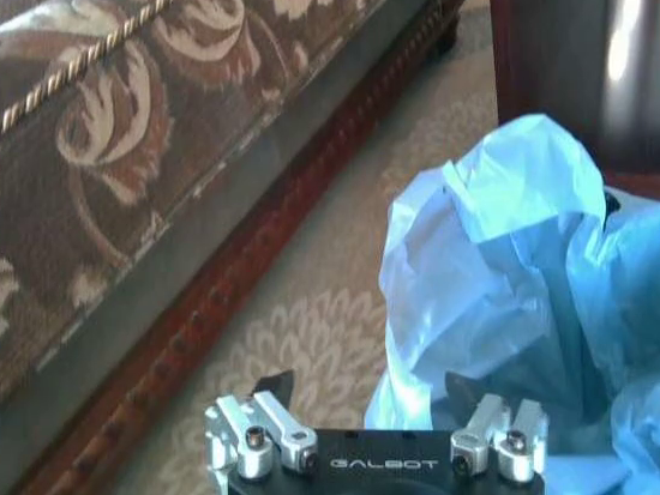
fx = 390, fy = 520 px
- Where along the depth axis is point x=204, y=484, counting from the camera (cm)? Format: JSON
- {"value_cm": 58.0}
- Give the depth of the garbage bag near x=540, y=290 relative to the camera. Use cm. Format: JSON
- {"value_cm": 28.8}
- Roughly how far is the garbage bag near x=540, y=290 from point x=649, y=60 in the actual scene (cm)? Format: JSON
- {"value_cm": 39.6}
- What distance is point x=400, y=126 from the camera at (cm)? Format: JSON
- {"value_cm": 106.7}
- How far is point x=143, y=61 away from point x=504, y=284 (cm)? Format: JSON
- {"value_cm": 44.2}
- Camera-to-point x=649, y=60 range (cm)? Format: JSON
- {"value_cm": 49.5}
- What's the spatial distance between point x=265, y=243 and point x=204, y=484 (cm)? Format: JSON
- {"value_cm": 30.9}
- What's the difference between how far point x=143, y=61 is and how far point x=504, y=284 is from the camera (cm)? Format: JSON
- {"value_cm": 18.7}
